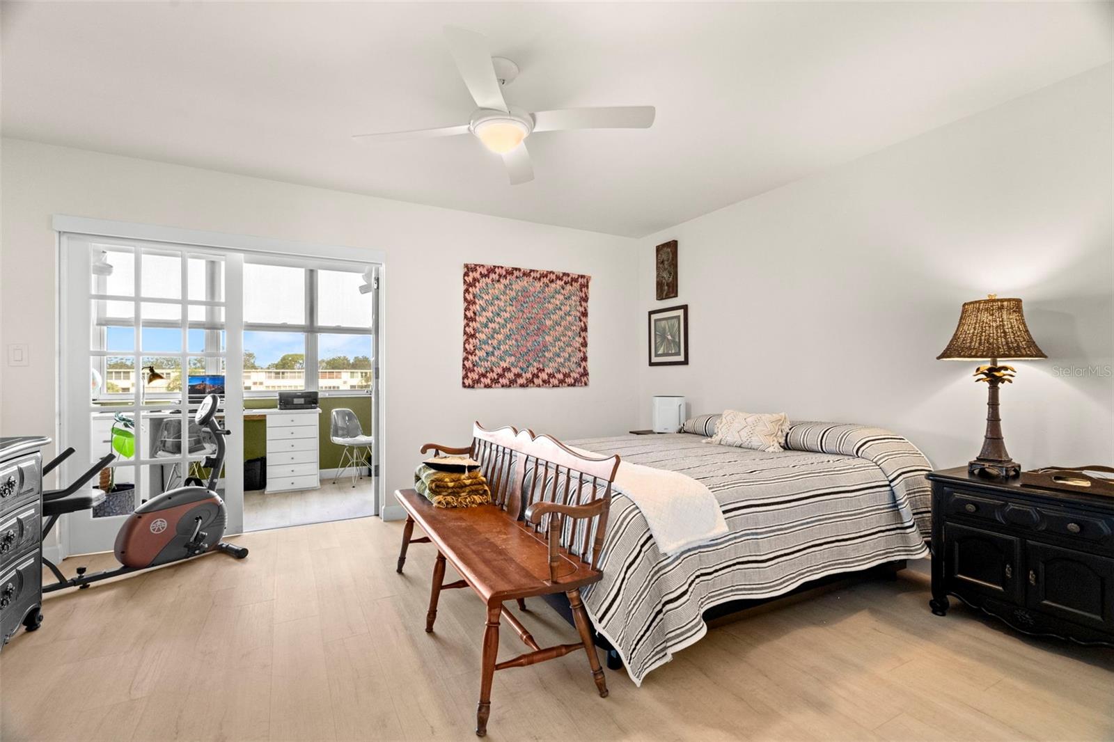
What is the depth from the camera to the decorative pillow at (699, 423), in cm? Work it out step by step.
Edges: (681, 427), (716, 427)
Physical size across the line of sight ≈ 28.3 cm
Size in pixels = 716 - 681 = 35 px
Focal length ≈ 510 px
Distance = focal length · physical size / size in pixels = 510 · 28.3 / 35 = 412.4 cm
